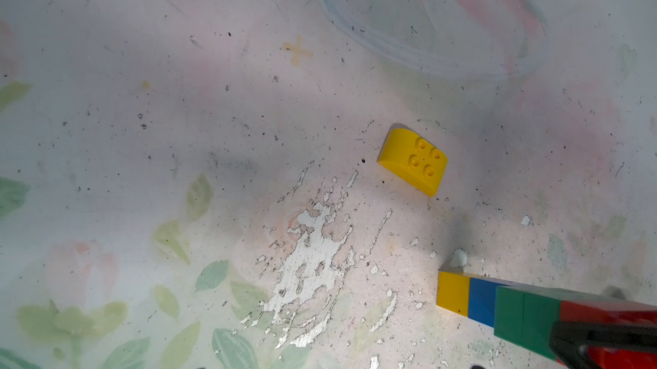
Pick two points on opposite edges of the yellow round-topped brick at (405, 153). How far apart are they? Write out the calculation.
Physical size ≈ 5.9 cm
Opposite edges: (386, 140), (441, 177)
Size in pixels = √((441 - 386)² + (177 - 140)²) = 66 px
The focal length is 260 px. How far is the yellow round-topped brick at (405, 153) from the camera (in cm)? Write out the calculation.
Distance = focal length · physical size / size in pixels = 260 · 5.9 / 66 = 23.2 cm
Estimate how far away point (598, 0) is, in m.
0.332
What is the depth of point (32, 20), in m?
0.158
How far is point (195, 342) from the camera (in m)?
0.185
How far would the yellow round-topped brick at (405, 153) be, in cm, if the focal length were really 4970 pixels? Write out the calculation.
Distance = focal length · physical size / size in pixels = 4970 · 5.9 / 66 = 444.3 cm
